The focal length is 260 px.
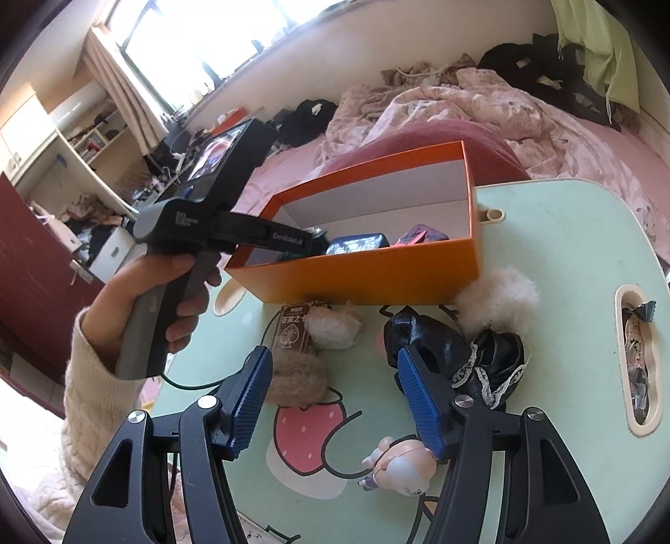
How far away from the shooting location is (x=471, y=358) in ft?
0.379

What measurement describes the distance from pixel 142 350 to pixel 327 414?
0.142m

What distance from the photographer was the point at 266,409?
203mm

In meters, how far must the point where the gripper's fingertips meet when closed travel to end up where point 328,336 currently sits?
0.060

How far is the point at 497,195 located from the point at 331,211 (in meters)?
0.197

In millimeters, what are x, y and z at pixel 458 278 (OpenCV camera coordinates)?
(78, -3, 150)

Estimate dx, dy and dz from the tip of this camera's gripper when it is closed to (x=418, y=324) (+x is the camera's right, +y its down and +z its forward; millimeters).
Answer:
(44, -15, 4)

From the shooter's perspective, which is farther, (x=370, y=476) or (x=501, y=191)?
(x=501, y=191)

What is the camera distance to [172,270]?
5.30 inches

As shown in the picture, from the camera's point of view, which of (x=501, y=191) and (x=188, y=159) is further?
(x=188, y=159)

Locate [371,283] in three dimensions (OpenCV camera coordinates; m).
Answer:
(0.027, 0.000, 0.188)

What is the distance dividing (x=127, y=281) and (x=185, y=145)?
204.8 cm

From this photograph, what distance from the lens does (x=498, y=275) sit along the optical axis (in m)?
0.126

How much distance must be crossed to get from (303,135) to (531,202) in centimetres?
128.6

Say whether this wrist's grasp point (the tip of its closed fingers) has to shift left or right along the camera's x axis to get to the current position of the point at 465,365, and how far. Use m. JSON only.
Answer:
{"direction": "right", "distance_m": 0.065}

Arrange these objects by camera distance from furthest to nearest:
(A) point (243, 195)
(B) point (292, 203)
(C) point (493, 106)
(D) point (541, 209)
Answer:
(A) point (243, 195) → (C) point (493, 106) → (B) point (292, 203) → (D) point (541, 209)

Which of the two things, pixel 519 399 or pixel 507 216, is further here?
pixel 507 216

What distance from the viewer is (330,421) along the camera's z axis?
170mm

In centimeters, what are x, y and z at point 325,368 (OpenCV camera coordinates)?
(-0.7, 6.8, 20.0)

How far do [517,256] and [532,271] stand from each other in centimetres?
1.9

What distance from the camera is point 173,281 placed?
0.492 feet

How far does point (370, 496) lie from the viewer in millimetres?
120

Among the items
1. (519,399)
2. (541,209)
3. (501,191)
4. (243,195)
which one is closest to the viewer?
(519,399)

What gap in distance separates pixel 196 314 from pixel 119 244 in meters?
1.843

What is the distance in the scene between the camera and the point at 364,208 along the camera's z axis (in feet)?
0.952

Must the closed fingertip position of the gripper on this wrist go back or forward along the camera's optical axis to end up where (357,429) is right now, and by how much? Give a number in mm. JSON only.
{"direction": "forward", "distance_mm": 27}

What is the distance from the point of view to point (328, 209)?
309mm
